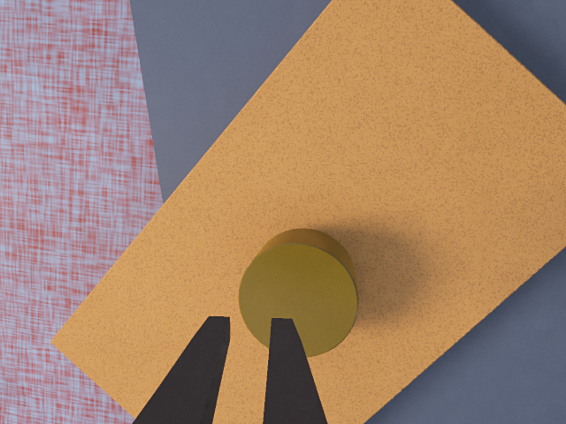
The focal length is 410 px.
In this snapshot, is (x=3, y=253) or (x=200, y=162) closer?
(x=200, y=162)

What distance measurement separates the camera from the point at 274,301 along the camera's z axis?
173 millimetres

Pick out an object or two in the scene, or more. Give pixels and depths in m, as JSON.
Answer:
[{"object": "cylinder", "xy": [302, 289], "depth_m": 0.170}, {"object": "box", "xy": [365, 170], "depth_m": 0.189}]

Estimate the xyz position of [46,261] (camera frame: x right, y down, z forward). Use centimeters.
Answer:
(-14.2, 3.0, 24.9)

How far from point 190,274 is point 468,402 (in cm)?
16.4

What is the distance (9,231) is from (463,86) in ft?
0.855

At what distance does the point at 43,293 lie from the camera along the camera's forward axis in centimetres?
25.2

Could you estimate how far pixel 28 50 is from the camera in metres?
0.229

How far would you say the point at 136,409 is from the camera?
226 millimetres

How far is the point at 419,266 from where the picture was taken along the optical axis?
0.631 ft

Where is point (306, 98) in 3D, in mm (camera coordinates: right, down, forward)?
(11, -51, 187)

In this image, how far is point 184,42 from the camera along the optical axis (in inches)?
8.44

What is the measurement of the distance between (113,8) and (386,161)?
164 millimetres

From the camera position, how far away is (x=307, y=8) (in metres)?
0.204

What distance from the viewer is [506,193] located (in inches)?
7.17

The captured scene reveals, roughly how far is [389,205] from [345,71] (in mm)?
63

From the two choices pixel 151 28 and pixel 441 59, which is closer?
pixel 441 59

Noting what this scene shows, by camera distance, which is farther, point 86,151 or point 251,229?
point 86,151
